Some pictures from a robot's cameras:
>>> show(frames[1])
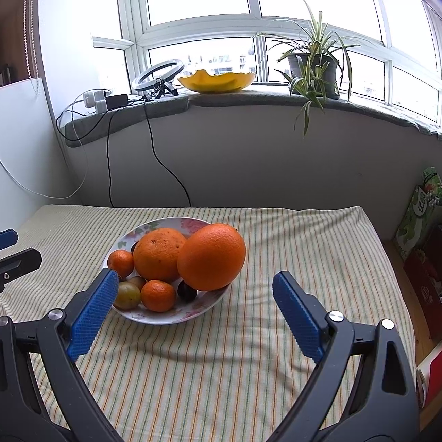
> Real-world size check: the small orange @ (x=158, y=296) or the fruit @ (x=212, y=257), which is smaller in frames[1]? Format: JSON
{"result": "small orange"}
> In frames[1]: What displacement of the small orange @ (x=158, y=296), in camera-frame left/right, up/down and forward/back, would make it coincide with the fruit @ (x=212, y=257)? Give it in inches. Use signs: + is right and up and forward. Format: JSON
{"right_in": 2.1, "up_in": 1.8, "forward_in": -0.4}
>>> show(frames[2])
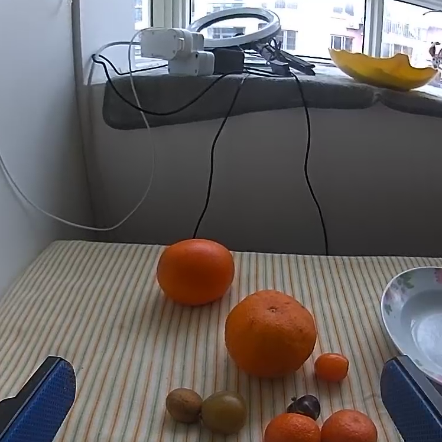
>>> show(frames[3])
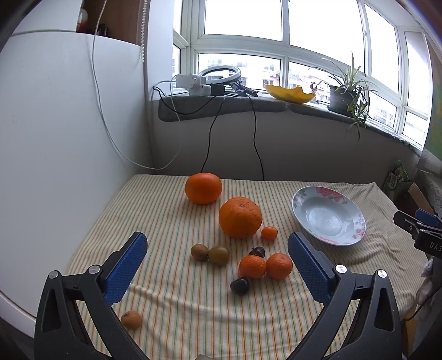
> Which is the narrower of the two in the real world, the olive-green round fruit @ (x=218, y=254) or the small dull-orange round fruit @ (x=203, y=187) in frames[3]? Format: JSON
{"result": "olive-green round fruit"}
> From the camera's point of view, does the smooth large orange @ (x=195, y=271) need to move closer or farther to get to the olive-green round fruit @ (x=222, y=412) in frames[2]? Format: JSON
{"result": "closer"}
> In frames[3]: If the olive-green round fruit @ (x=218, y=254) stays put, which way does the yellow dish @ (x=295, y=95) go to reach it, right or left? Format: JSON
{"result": "left"}
